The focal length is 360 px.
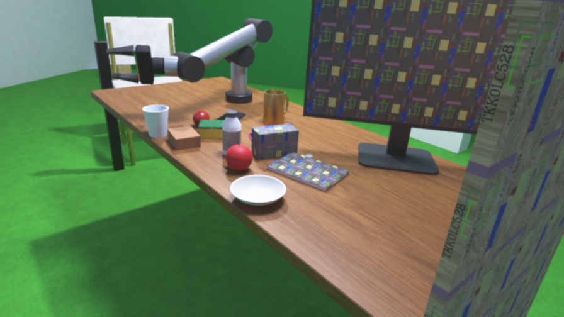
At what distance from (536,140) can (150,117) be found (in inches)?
38.19

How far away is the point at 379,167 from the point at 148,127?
70.3 centimetres

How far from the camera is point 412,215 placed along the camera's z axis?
0.803 meters

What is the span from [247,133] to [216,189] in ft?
1.260

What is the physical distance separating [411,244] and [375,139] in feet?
1.852

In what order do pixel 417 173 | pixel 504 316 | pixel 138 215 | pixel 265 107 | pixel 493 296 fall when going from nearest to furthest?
pixel 493 296
pixel 504 316
pixel 417 173
pixel 265 107
pixel 138 215

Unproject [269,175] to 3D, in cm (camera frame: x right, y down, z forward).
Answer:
(-3.2, 4.5, 94.1)

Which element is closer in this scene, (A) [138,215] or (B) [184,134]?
(B) [184,134]

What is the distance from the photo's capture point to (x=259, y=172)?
95.7 centimetres

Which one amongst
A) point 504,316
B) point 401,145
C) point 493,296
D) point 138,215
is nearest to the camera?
point 493,296

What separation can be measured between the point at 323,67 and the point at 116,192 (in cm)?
148.5

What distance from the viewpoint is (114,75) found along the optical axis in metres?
1.214

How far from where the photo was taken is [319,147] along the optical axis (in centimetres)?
113.3

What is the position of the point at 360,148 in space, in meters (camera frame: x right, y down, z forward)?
(0.242, -0.030, 1.115)

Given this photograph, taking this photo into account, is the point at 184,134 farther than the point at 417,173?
Yes

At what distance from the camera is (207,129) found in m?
1.138

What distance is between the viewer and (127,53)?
1.132 m

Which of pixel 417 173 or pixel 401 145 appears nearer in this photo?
pixel 417 173

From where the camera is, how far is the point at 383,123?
104.1 cm

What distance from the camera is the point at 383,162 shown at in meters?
1.030

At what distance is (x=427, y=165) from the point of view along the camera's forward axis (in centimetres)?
102.6

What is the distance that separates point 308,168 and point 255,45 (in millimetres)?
747

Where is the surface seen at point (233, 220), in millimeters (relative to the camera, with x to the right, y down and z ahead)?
(-243, 309, 1814)
